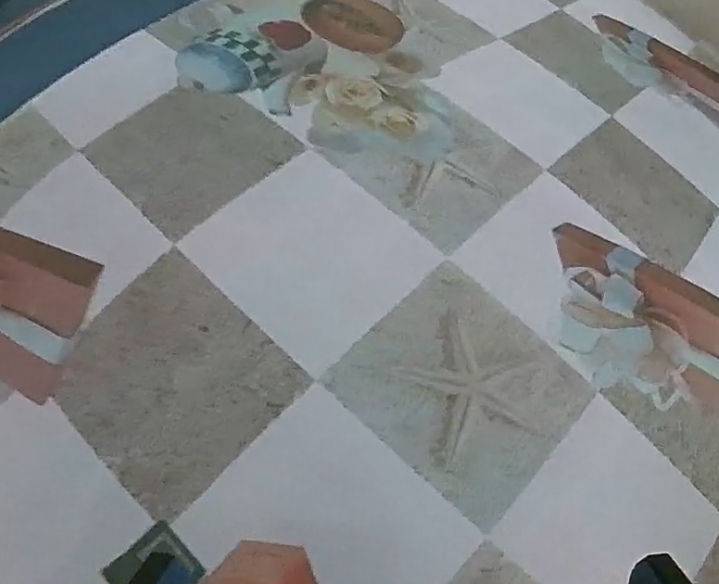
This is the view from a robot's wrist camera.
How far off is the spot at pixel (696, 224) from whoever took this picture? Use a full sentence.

The depth of the spot at pixel (696, 224) is 0.214 meters.

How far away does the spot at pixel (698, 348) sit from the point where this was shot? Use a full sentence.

In camera coordinates, the spot at pixel (698, 348) has a depth of 0.184 meters.

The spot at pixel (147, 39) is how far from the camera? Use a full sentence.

The spot at pixel (147, 39) lies at roughly 0.236 meters from the camera.

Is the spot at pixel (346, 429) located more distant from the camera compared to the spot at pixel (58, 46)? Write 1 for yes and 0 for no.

0

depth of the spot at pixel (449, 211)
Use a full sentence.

The spot at pixel (449, 211) sits 0.199 meters from the camera.

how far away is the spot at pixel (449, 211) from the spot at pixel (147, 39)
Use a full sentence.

The distance from the spot at pixel (147, 39) to the spot at pixel (449, 211) is 0.164 meters.

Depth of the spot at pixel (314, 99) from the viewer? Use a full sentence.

The depth of the spot at pixel (314, 99) is 0.221 meters.

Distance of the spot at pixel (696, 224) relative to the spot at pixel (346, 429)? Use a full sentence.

In the real scene, the spot at pixel (346, 429) and the spot at pixel (696, 224) are separated by 0.173 meters, point to point.

